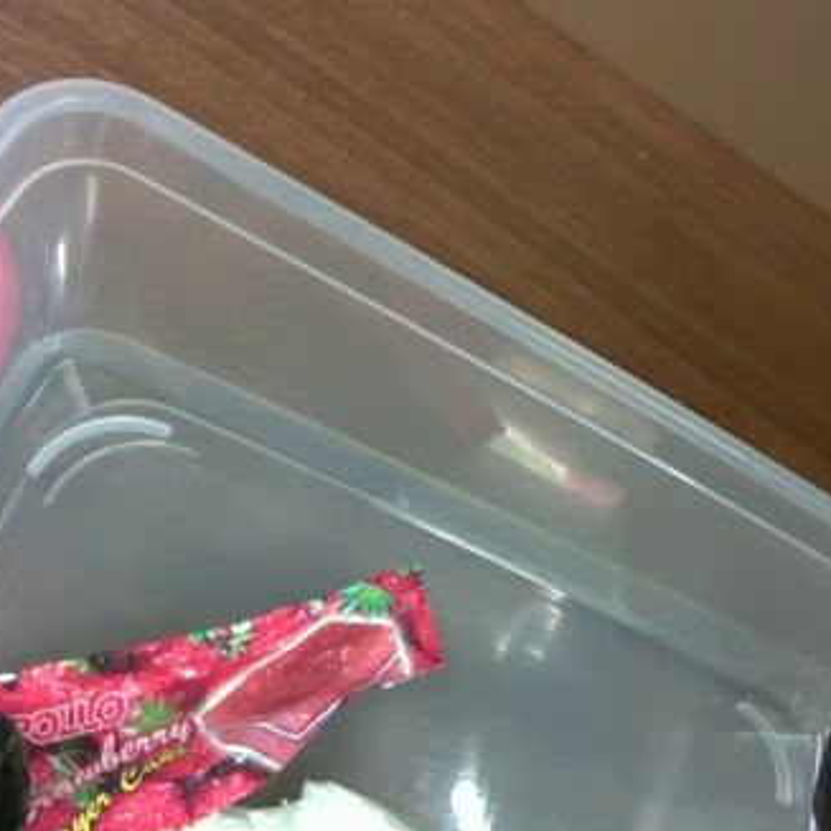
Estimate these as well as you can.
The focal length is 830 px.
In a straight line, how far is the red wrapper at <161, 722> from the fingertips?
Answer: About 11.3 centimetres.
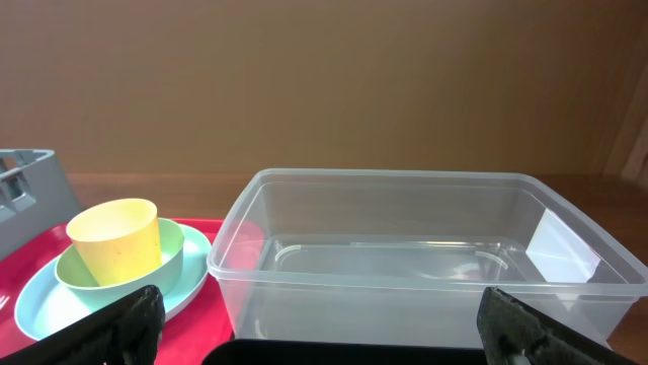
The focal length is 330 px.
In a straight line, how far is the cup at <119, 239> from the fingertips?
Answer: About 26.6 centimetres.
